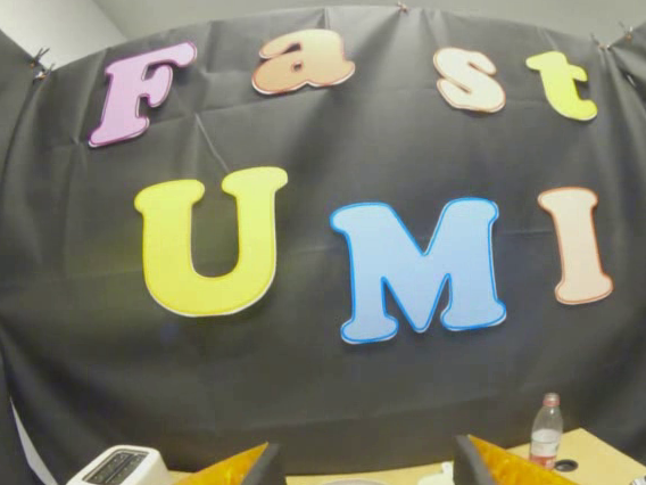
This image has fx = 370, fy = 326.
closer one? point column 597, row 56 / point column 209, row 333
=> point column 209, row 333
How far back from the lens is point column 88, row 395 (inches)? Just the number.
=> 28.2
For this image, determine the depth of point column 412, row 206. Answer in inches. Just the number.
=> 32.1
What's the distance to point column 342, row 134 from the camera position (inches)? Just the number.
=> 33.8
Need depth of point column 126, row 244 from the camera. Answer in inches. Just the number.
=> 31.2
How far is point column 234, row 313 from where the picture was taken (inches)? Just the number.
=> 29.8
